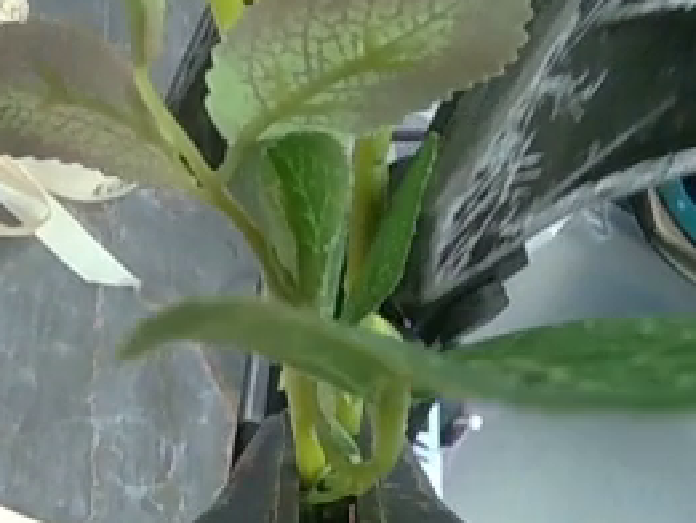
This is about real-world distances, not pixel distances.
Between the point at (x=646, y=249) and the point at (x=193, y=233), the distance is 0.465 m.
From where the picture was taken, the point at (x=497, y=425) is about 0.652 m away.
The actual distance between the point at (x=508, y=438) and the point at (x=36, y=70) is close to 0.571 m.
